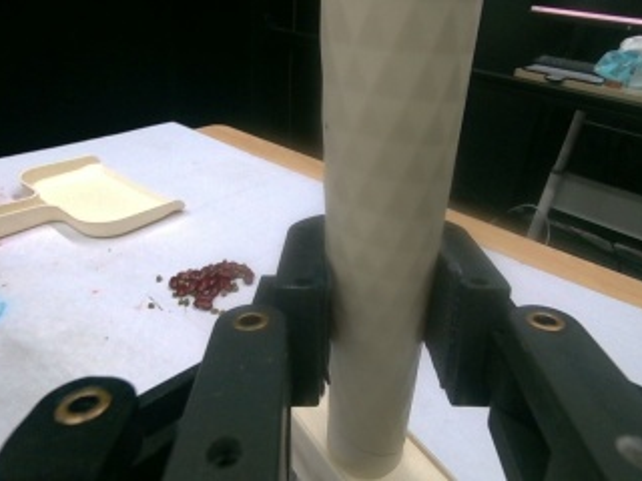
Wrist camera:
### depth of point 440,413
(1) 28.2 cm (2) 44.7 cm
1

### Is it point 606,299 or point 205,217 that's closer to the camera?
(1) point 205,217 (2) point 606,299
2

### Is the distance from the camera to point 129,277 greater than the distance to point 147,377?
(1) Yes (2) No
1

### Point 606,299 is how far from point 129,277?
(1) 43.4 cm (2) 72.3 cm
1

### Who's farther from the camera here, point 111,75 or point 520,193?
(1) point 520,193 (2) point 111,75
1

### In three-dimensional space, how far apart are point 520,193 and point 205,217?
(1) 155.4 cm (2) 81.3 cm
1

